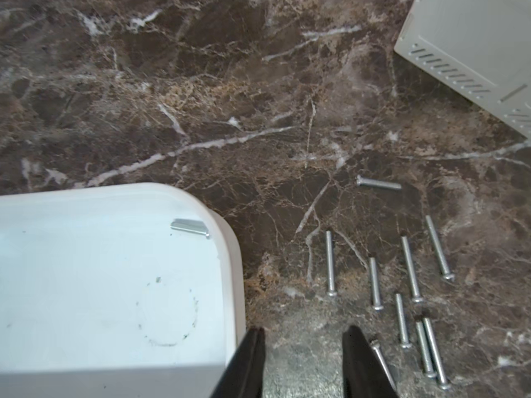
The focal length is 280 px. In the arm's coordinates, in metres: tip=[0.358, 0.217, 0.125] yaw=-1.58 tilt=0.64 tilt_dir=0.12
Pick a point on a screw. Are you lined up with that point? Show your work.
Screw: pixel (405, 242)
Where the gripper would land if lowered vertically: (314, 286)
Offset right in the picture: about 0.066 m
Offset up in the picture: about 0.030 m
Picture right, in the arm's axes = (cos(yaw), sin(yaw)) = (cos(-1.58), sin(-1.58)) = (-0.009, -1.000)
Picture up, in the arm's axes = (-sin(yaw), cos(yaw)) = (1.000, -0.009)
Move = offset right * picture right + offset up * picture up = 0.066 * (-0.009, -1.000) + 0.030 * (1.000, -0.009) = (0.029, -0.066) m
Target = tip + move = (0.358, 0.217) + (0.029, -0.066) = (0.387, 0.151) m
Distance to move = sqrt(0.029^2 + (-0.066)^2) = 0.072 m
Lined up (within 0.02 m)? 0.072 >= 0.02, so no
